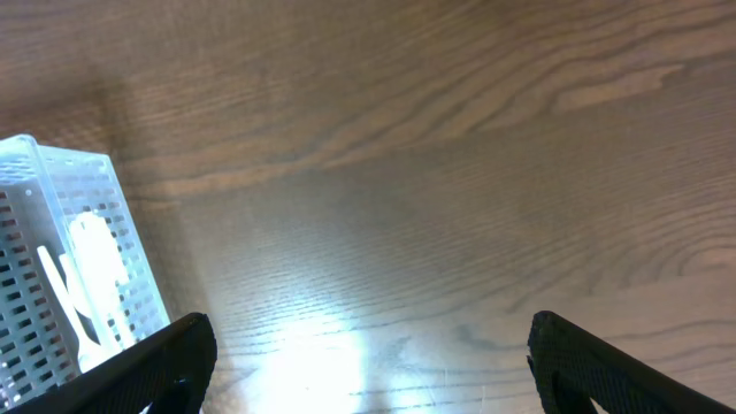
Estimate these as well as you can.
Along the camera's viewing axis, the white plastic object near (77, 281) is thirty-seven centimetres out.
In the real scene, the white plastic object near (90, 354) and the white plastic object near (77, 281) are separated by eight centimetres, point to point.
